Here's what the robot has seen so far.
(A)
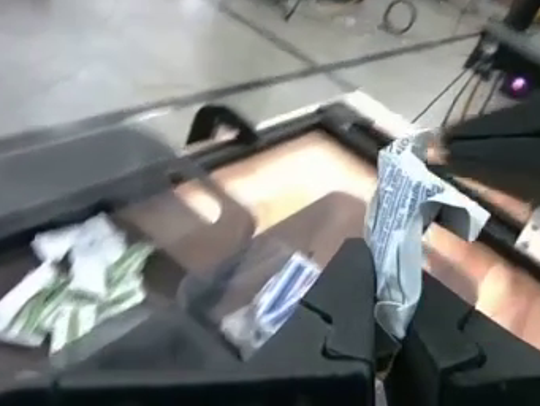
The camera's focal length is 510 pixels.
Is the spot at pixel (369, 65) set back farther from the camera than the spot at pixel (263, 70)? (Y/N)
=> Y
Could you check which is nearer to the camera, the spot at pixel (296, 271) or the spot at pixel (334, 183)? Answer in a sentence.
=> The nearer one is the spot at pixel (296, 271).
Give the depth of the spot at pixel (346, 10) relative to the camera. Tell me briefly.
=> Approximately 4632 millimeters.
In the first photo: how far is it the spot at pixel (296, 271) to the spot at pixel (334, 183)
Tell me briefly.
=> Looks like 204 millimeters.
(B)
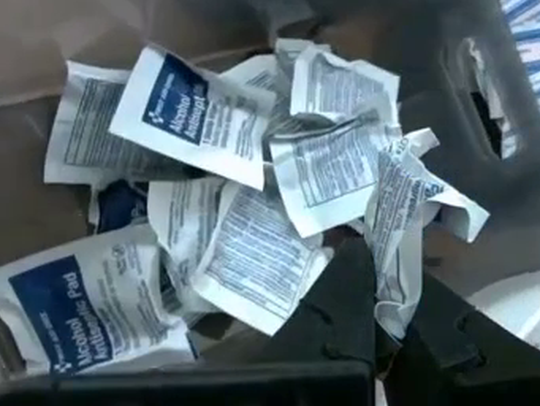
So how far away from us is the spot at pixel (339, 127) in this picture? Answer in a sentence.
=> The depth is 178 millimeters.
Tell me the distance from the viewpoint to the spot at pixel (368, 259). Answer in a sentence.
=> That's 96 millimeters.
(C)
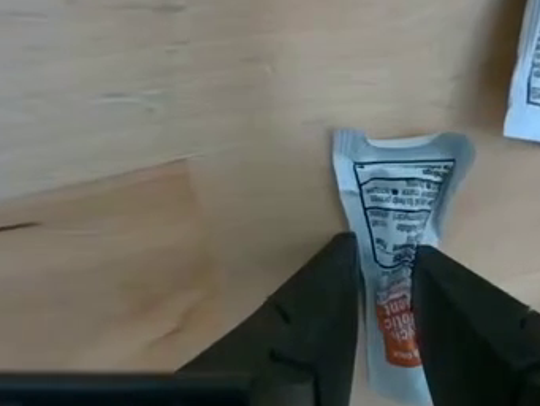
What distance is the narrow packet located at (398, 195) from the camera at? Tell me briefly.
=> Maybe 105 millimeters.
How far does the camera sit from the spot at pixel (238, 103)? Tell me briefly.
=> Estimated at 99 millimeters.
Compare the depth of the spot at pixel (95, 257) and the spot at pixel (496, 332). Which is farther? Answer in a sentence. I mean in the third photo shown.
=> The spot at pixel (95, 257) is deeper.
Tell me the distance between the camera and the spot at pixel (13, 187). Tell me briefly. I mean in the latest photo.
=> Maybe 99 millimeters.
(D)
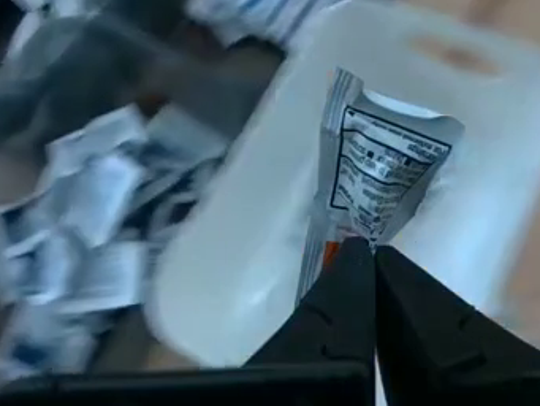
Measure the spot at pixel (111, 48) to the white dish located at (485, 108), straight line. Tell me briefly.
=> roughly 222 millimeters
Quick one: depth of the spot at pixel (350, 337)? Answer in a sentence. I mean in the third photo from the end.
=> The spot at pixel (350, 337) sits about 66 millimeters away.
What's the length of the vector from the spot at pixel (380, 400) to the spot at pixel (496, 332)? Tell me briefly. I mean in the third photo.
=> 61 millimeters or so.
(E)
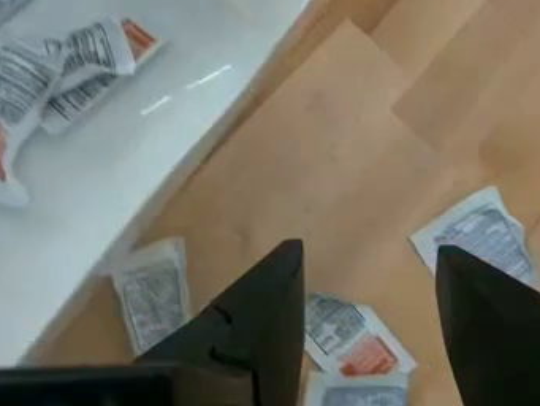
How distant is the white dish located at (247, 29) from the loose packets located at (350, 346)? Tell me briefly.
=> approx 141 millimeters
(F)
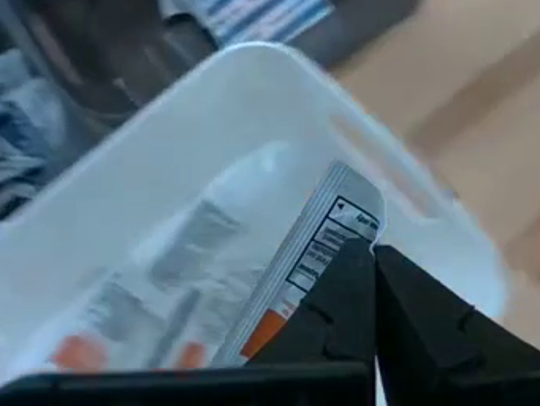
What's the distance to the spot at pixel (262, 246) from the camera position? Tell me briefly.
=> Roughly 248 millimeters.
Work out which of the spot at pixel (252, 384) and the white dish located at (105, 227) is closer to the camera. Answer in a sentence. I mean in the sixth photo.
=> The spot at pixel (252, 384) is closest.
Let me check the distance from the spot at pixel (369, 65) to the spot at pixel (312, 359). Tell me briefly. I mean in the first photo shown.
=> 3831 millimeters or so.
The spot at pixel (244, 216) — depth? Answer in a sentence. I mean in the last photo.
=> The camera is 255 millimeters from the spot at pixel (244, 216).
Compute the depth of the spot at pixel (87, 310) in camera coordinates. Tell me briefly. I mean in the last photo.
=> Roughly 254 millimeters.
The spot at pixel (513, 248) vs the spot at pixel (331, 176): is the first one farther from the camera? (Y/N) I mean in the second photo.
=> Y
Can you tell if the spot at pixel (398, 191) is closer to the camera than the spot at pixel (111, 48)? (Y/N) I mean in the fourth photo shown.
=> Y
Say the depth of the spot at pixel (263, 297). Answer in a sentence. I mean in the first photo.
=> The depth is 381 millimeters.
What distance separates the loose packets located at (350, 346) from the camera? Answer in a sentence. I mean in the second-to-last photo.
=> I'd say 216 millimeters.
